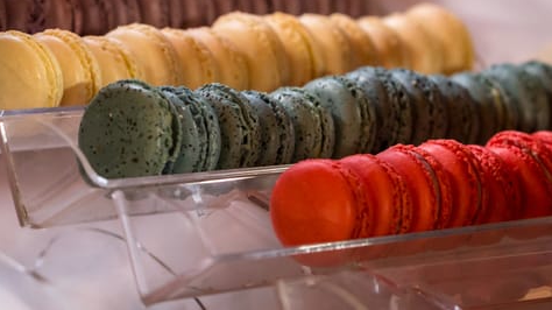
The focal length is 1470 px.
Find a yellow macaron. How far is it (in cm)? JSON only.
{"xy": [14, 74], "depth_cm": 66.8}
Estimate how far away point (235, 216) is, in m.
0.631
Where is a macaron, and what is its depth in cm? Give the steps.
Position in the image: (129, 131)
Edge pixels: (78, 143), (178, 119)
Size in the image = √((178 − 78)² + (143 − 119)²) = 103 px
Actual size ≈ 4.4 cm
Depth = focal length × actual size ÷ size in the image = 1470 × 4.4 ÷ 103 = 62.8 cm
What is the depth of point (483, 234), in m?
0.625
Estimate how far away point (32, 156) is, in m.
0.652
